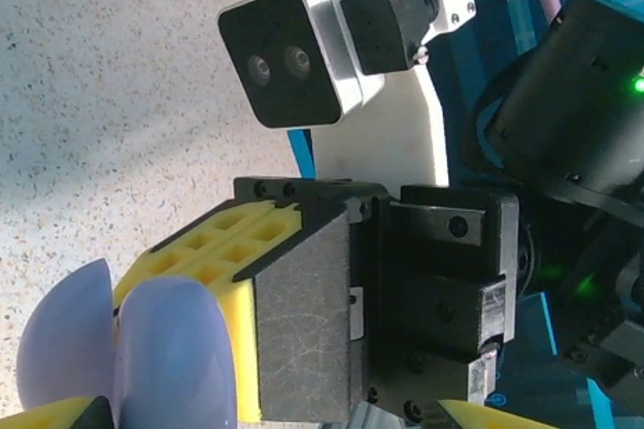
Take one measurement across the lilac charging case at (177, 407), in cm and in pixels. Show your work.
True size: about 2.1 cm
Opposite edges: (114, 410), (235, 405)
Apparent size = sqrt((235 - 114)^2 + (410 - 405)^2) = 121 px
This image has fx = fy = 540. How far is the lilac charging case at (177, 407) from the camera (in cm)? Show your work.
Depth = focal length * true size / apparent size = 540 * 2.1 / 121 = 9.4 cm
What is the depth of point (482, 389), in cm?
14.9
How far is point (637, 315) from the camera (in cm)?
19.6
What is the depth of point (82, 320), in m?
0.111
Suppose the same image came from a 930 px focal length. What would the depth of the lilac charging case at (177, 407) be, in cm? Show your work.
Depth = focal length * true size / apparent size = 930 * 2.1 / 121 = 16.1 cm
